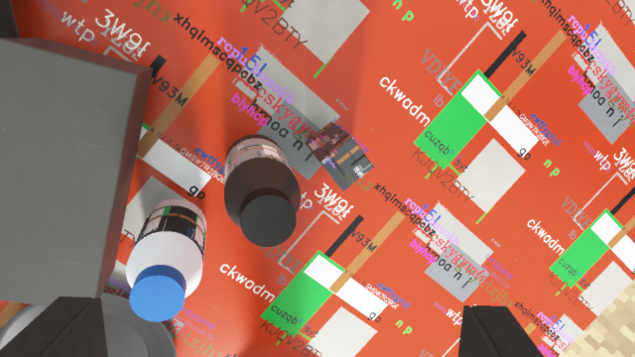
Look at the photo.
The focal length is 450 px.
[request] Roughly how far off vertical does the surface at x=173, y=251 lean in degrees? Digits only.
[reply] 26
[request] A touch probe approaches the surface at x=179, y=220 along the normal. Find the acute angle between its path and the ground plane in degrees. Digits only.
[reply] 0
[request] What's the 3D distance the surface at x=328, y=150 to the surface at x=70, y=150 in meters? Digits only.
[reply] 0.158
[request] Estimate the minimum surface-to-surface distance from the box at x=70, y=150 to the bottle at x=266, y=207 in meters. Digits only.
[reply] 0.063
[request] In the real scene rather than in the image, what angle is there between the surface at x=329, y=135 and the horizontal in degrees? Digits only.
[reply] 90
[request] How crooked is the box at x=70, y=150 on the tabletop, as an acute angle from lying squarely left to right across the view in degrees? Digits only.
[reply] 74
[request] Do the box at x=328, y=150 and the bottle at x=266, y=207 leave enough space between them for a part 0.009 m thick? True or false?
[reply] True.
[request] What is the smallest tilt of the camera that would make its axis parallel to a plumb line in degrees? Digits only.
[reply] 20
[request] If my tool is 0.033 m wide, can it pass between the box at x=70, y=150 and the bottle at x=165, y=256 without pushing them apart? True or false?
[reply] False.
